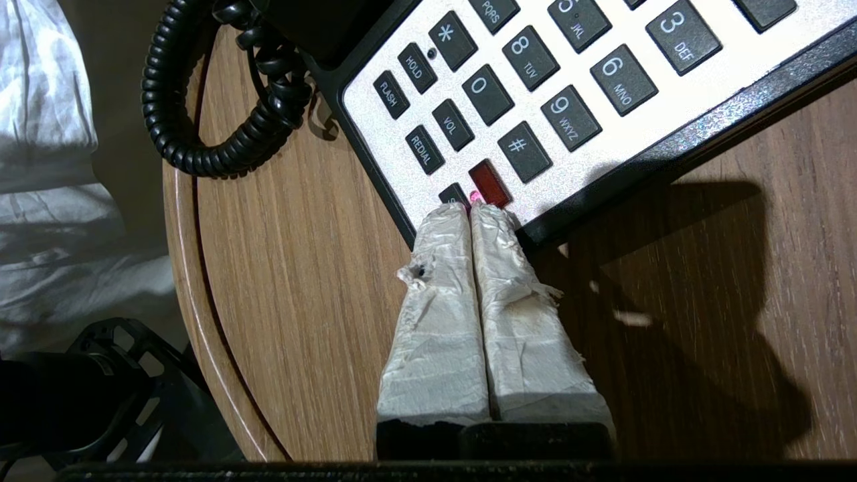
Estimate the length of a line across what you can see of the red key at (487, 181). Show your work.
Physical size ~ 1.5 cm
Edge pixels: (478, 165), (503, 208)
Size in pixels = sqrt((503 - 478)**2 + (208 - 165)**2) = 50 px
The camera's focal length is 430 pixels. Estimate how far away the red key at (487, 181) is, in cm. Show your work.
Depth = focal length * physical size / size in pixels = 430 * 1.5 / 50 = 12.9 cm
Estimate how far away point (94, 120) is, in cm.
34.6
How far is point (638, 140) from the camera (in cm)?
10.6
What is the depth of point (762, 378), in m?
0.134
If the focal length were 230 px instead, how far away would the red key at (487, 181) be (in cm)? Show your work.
Depth = focal length * physical size / size in pixels = 230 * 1.5 / 50 = 6.9 cm
